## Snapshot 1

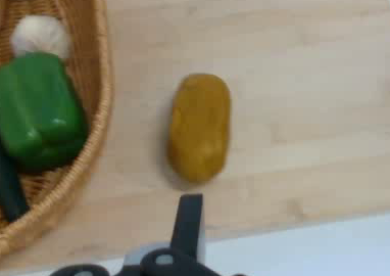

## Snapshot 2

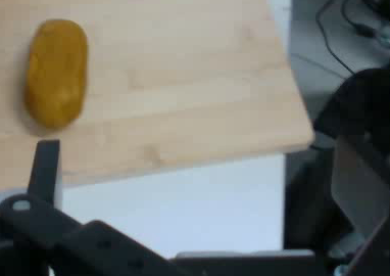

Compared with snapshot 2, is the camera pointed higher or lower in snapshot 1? Higher
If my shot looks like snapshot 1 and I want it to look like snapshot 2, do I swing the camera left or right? Right
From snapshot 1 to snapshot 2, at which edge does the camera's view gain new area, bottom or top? Bottom
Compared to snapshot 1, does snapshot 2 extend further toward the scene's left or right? Right
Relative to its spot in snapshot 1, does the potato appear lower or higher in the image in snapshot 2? Higher
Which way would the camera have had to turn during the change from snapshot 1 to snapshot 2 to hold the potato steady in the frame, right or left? Left
